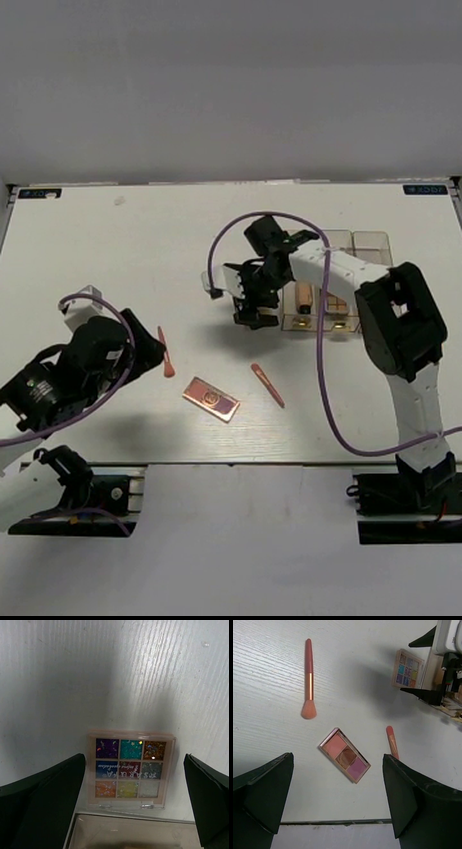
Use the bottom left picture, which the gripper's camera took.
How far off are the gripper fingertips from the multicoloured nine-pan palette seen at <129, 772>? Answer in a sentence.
The gap between the jaw tips and the multicoloured nine-pan palette seen at <129, 772> is about 1.8 cm.
